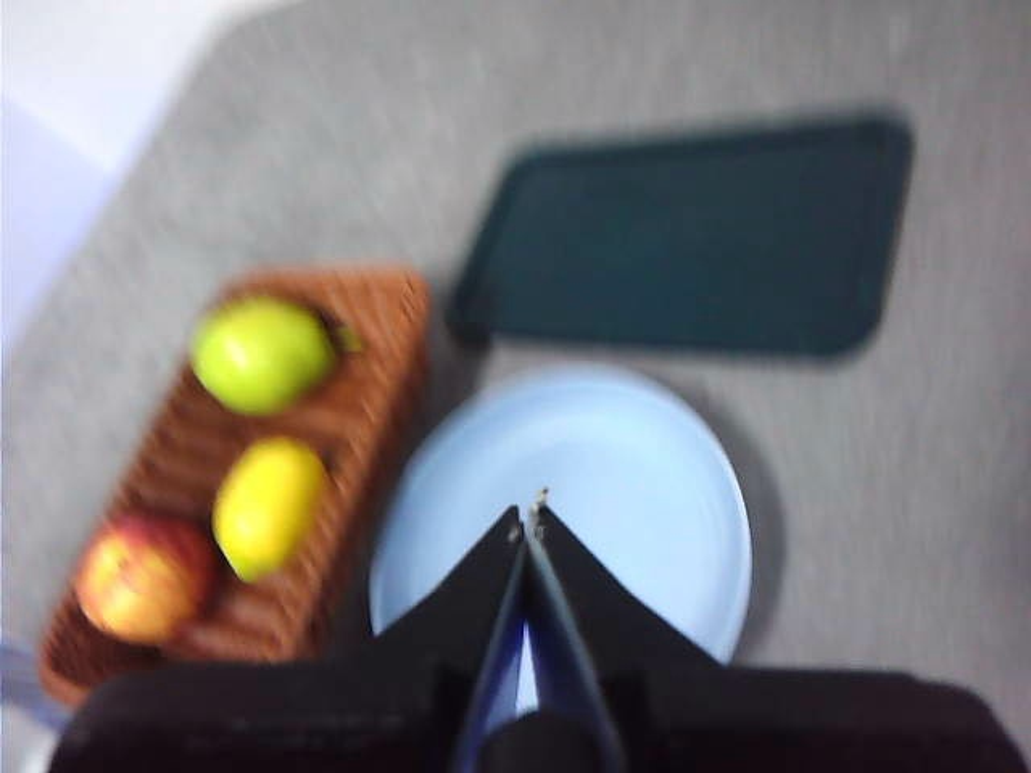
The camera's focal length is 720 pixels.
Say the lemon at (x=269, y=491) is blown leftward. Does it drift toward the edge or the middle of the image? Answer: The edge.
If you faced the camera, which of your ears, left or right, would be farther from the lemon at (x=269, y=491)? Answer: Left.
